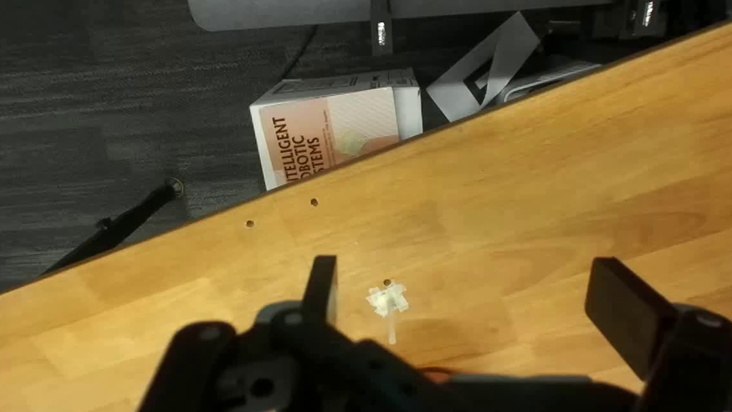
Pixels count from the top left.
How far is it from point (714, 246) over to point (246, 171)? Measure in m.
I'd say 1.062m.
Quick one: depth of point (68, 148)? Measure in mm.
About 1301mm from the camera.
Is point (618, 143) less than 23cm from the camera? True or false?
False
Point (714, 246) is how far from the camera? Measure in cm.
I'd estimate 52.6cm.
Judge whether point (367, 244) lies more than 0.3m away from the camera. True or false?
True
